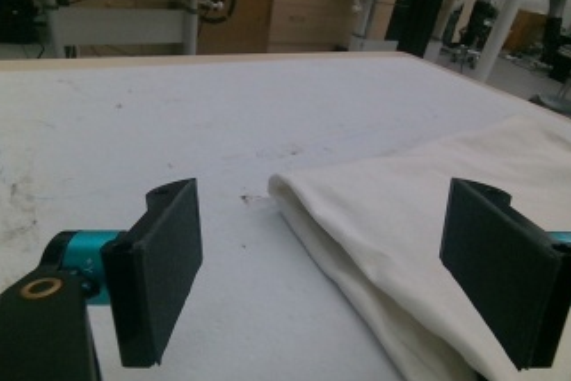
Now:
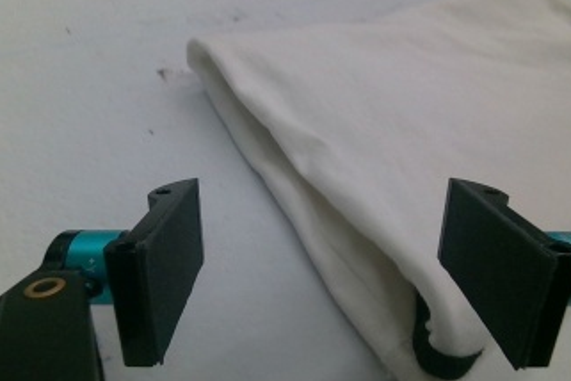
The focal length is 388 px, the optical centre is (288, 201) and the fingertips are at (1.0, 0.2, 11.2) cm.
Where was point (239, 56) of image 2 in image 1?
[312, 186]
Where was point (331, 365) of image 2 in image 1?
out of view
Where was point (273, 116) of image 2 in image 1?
[344, 234]
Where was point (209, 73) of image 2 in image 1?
[285, 199]
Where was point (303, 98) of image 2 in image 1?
[361, 218]
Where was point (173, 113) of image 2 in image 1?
[257, 230]
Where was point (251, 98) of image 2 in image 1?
[326, 220]
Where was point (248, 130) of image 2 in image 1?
[321, 245]
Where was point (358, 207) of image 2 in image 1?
[422, 307]
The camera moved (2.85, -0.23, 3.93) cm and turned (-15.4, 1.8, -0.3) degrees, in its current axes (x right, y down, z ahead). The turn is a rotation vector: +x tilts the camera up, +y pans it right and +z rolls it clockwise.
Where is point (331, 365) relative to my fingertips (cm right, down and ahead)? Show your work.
Same point in image 1: out of view, so can't triangulate
Depth by eye ≈ 11.8 cm
Right of the camera = (x - centre x) × depth / focal length = (331 - 288) × 11.8 / 388 = 1.3 cm
Down from the camera = (y - centre y) × depth / focal length = (365 - 201) × 11.8 / 388 = 5.0 cm
From the fingertips = (right, down, depth) - fingertips = (1.3, 5.0, 11.8) - (1.0, 0.2, 11.2) = (0.3, 4.8, 0.6) cm
If I closed now, would that point be between the fingertips? no
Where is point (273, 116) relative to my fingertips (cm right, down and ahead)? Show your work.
Same point in image 1: (344, 234)
Lens distortion: small
Corrected for the turn = (344, 234) rotated by (15.4, -1.8, 0.3) degrees = (332, 129)
Shift in x = 332 - 273 = 59 px
Pixels from centre = 332 - 288 = 44 px
Depth = (focal length × move right - pixels from centre × move ahead) / shift = (388 × 2.85 - 44 × 3.93) / 59 = (1105.8 - 172.92) / 59 = 932.88 / 59 = 15.8 cm
Right of the camera = (x - centre x) × depth / focal length = (273 - 288) × 15.8 / 388 = -0.6 cm
Down from the camera = (y - centre y) × depth / focal length = (116 - 201) × 15.8 / 388 = -3.5 cm
From the fingertips = (right, down, depth) - fingertips = (-0.6, -3.5, 15.8) - (1.0, 0.2, 11.2) = (-1.6, -3.7, 4.6) cm
If I closed now, would that point be between the fingertips? no
